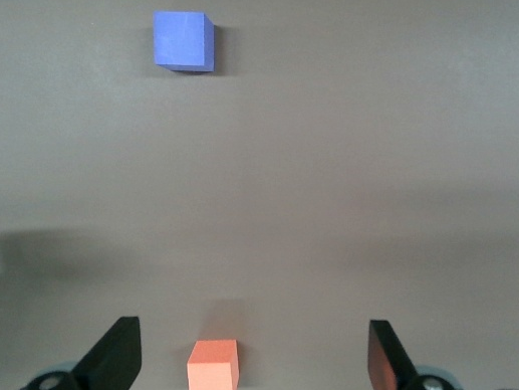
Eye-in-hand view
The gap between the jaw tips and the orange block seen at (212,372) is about 42.8 cm.
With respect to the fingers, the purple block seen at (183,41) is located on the left.
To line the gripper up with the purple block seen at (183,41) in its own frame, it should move 10.4 cm to the left and 19.3 cm up.
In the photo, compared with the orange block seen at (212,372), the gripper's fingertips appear higher.
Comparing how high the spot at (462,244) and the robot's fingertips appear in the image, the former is higher.
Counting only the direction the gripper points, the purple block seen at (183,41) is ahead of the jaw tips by 31.6 cm.
